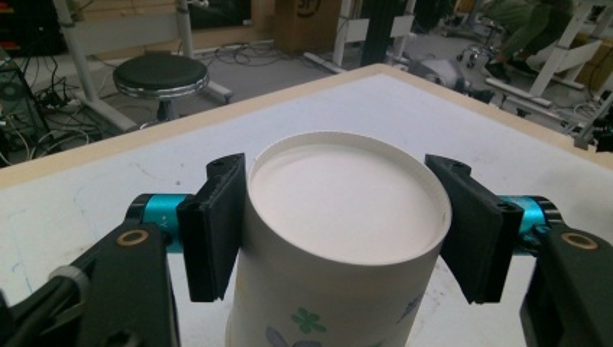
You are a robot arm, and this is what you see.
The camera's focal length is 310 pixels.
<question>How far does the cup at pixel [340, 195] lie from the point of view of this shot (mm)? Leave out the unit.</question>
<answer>91</answer>
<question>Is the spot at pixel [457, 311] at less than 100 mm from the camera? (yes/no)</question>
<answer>no</answer>
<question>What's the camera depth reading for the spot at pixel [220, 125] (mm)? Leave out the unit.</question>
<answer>458</answer>
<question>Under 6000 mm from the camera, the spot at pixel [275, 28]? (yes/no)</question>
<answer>yes</answer>
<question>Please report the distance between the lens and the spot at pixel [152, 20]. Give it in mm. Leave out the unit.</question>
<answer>1679</answer>
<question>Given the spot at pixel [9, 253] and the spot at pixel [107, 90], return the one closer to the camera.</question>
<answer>spot at pixel [9, 253]</answer>
